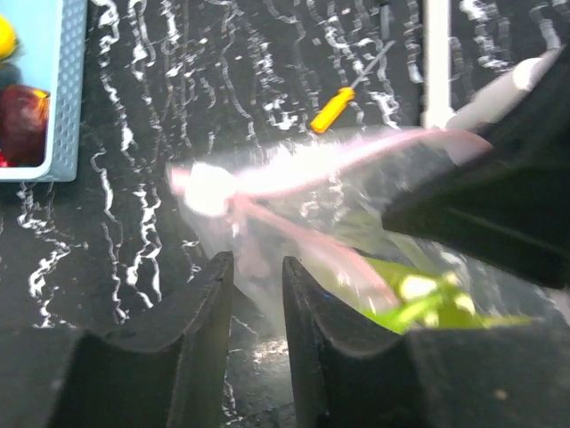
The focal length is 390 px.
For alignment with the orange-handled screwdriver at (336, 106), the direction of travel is right.
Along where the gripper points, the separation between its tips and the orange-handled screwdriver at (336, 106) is 318mm.
